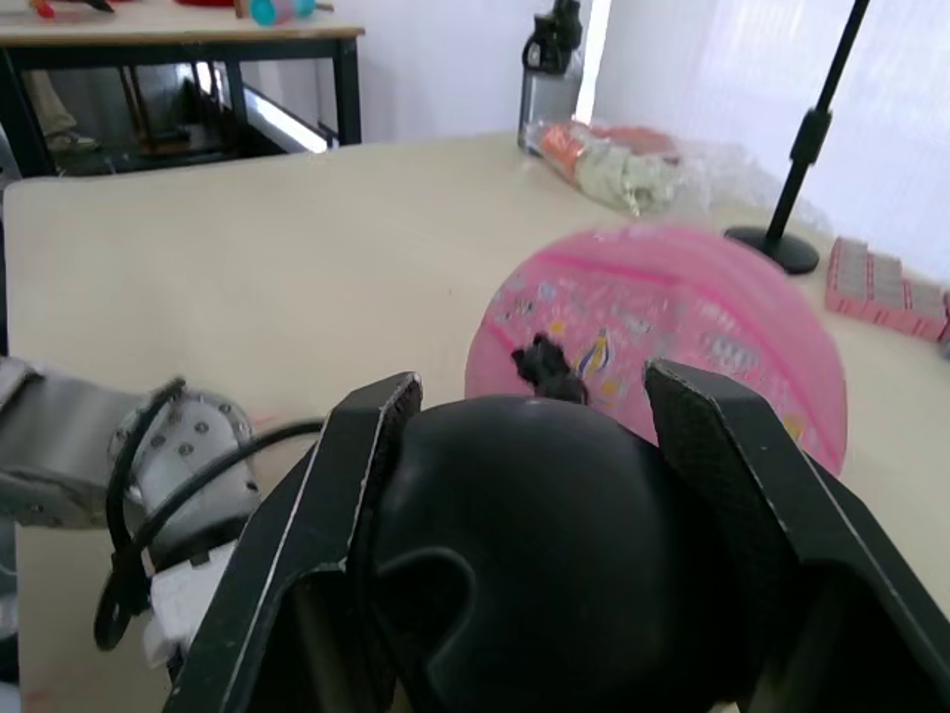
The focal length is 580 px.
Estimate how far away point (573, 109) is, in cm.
85.6
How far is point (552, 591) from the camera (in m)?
0.060
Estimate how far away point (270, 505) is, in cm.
6.5
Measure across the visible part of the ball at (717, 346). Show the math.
True span ≈ 16.0 cm
Edge pixels: (496, 291), (843, 378)
Span in the image = sqrt((843 - 496)^2 + (378 - 291)^2) = 358 px
